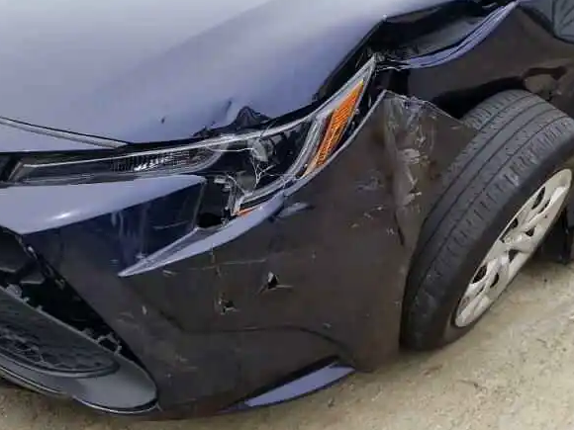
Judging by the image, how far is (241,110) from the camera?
2042mm

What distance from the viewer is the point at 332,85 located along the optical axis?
2.11 meters

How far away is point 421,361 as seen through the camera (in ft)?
9.05

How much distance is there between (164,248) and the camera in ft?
6.52

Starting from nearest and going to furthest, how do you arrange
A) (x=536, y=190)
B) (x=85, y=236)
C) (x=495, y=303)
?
(x=85, y=236) < (x=536, y=190) < (x=495, y=303)

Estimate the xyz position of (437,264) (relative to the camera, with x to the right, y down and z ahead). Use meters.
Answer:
(0.36, 0.12, 2.41)

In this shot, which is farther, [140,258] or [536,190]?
[536,190]

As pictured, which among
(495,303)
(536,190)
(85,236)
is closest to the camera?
(85,236)

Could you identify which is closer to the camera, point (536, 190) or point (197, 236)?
point (197, 236)

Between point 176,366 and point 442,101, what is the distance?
0.87m

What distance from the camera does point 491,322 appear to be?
2944mm

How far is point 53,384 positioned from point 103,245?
366 mm

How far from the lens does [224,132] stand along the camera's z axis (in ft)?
6.64

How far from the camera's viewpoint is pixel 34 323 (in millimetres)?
2089

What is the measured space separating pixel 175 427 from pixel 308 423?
1.05 ft

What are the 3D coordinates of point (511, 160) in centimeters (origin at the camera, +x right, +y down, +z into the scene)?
(55, -13, 245)

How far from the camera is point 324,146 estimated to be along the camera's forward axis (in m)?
2.08

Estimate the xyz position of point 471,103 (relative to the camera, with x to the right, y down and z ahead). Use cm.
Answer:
(45, -27, 247)

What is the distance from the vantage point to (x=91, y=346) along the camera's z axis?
2094 millimetres

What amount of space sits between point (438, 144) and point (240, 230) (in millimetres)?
565

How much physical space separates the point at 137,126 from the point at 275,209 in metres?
0.32

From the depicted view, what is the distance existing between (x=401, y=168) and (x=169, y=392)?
2.21ft
